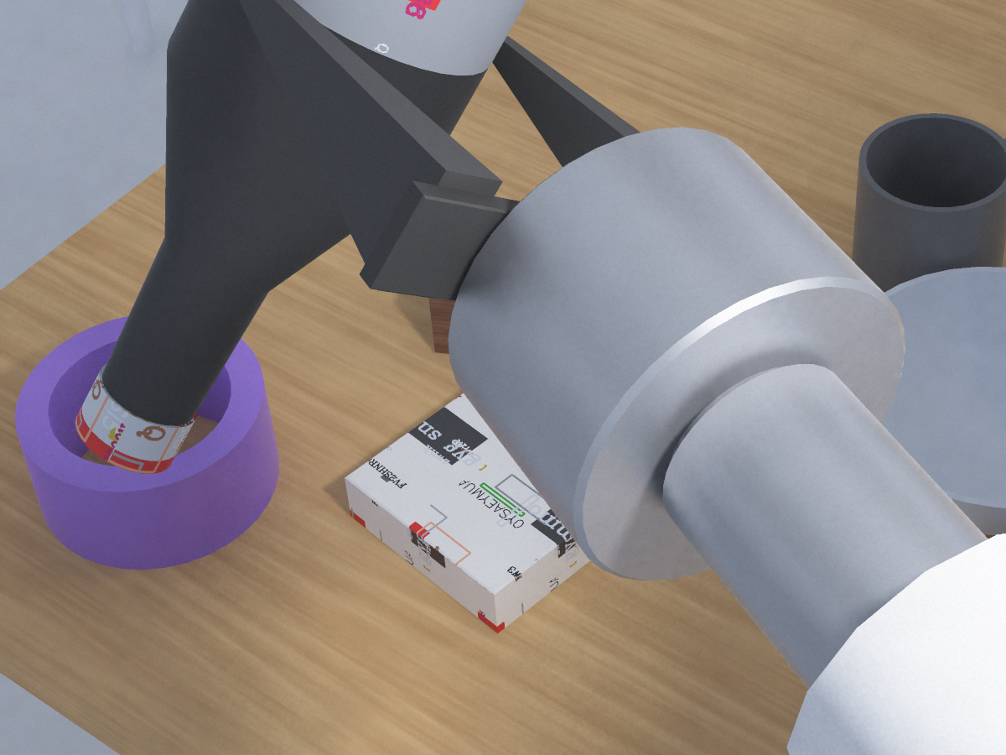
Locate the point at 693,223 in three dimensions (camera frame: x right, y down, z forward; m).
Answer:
(0.038, -0.031, 0.437)

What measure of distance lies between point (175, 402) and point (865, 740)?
0.902 feet

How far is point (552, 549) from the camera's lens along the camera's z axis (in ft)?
2.821

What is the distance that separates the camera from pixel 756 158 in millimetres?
1060

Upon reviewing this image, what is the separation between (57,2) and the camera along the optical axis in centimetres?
279.9

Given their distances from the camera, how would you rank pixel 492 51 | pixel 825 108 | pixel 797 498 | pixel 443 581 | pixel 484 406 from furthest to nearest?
pixel 825 108 > pixel 443 581 > pixel 492 51 > pixel 484 406 > pixel 797 498

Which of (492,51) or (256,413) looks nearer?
(492,51)

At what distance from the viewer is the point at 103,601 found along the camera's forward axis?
0.887 meters

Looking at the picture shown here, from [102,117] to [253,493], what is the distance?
1.797 m

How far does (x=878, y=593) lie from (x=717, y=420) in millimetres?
51

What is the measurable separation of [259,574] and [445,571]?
0.081 meters

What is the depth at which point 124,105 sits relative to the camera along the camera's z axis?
263.6 cm

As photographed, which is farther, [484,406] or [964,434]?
[964,434]

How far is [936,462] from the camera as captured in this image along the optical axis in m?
0.908

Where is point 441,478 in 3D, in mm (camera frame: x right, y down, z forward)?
(-25, 41, 889)

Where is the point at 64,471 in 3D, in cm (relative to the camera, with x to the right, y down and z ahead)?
(-17.6, 3.8, 87.4)

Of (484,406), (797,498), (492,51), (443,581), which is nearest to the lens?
(797,498)

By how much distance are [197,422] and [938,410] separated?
0.321 meters

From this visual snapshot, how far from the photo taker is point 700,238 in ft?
1.423

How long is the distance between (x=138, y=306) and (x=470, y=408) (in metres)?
0.333

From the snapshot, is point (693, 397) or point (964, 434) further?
point (964, 434)

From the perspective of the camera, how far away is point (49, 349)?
995 millimetres

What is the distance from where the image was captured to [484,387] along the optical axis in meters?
0.459
